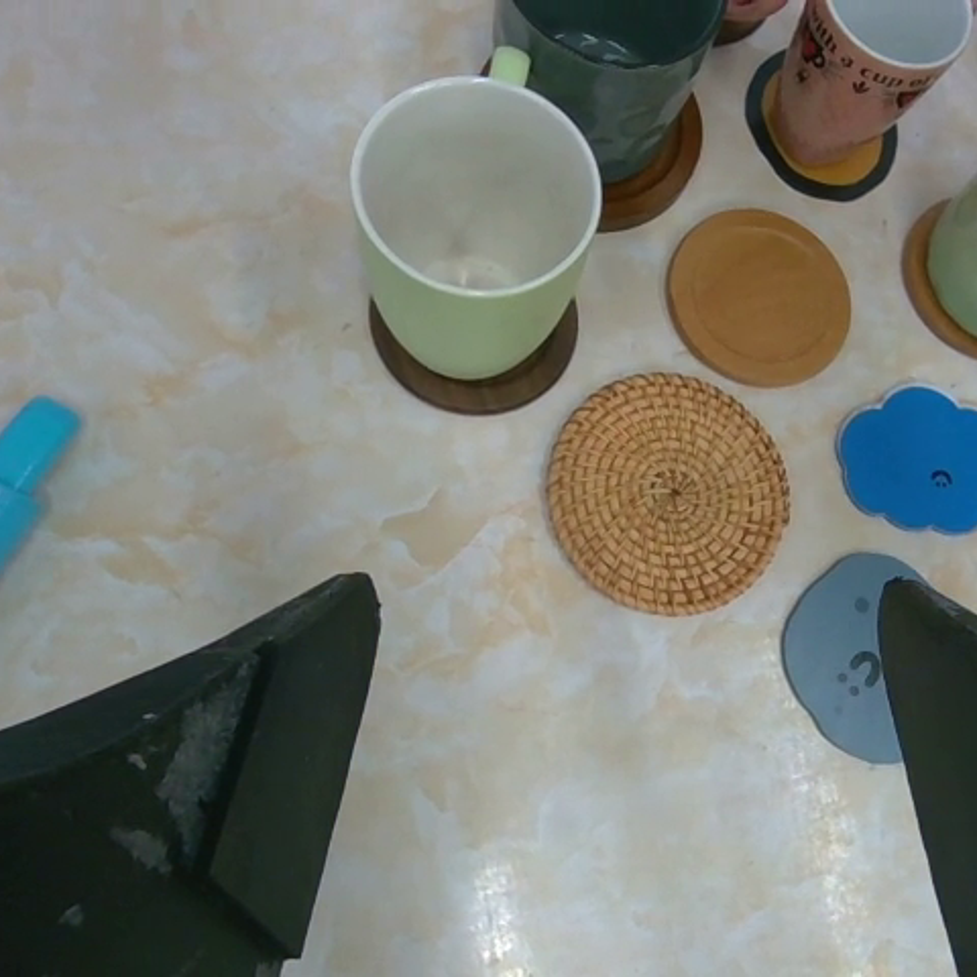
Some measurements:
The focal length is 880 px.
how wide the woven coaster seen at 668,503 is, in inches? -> Roughly 4.2 inches.
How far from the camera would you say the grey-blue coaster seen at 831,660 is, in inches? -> Roughly 15.0 inches.
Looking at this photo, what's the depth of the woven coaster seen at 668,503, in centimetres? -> Roughly 38.1 centimetres.
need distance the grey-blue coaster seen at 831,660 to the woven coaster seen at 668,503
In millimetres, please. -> Roughly 98 millimetres.
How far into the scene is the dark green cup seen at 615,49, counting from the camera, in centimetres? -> Roughly 33.6 centimetres.
